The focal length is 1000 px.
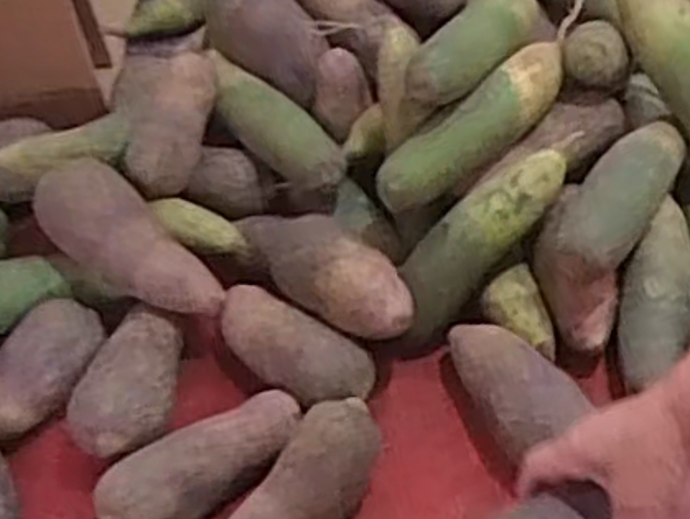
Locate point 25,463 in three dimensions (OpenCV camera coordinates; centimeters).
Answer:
(-25.3, 16.2, 80.0)

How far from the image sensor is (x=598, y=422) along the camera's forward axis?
1.853ft

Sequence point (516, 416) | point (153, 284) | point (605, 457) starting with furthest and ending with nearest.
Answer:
point (153, 284) > point (516, 416) > point (605, 457)

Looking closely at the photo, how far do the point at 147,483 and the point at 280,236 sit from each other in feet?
0.761

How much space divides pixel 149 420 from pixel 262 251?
181 mm

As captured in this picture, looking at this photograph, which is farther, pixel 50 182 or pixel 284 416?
pixel 50 182

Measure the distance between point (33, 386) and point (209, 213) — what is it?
20.8 cm

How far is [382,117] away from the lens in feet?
2.838

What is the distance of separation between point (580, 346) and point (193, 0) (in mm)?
585

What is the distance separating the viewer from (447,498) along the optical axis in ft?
2.498

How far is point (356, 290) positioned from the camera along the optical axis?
2.512ft

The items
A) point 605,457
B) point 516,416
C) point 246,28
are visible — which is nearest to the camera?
point 605,457

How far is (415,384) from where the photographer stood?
2.716 ft

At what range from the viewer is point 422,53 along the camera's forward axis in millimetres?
788

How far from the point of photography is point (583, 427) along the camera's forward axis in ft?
1.869

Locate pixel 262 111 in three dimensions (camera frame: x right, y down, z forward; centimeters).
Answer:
(-7.3, -13.2, 91.6)

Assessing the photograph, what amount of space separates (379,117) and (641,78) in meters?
0.250

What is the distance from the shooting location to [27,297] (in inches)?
33.80

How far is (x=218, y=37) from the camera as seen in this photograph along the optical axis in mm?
973

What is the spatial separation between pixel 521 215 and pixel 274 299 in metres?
0.210

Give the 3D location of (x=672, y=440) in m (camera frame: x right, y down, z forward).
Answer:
(0.173, 0.095, 0.516)

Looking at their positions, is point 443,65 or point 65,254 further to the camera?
point 65,254
